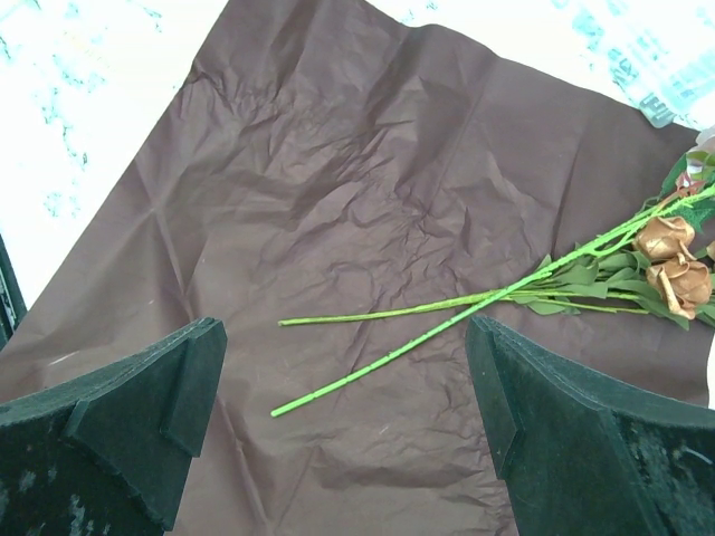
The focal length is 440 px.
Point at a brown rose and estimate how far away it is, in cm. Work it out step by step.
Position in the image: (666, 237)
Endpoints: (664, 218), (664, 259)
Apparent span = 259 - 218 = 41 px
True span: about 3.3 cm
Distance = focal length * true span / apparent span = 440 * 3.3 / 41 = 35.4 cm
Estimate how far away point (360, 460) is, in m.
0.35
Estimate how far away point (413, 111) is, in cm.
41.4
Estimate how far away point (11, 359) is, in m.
0.35
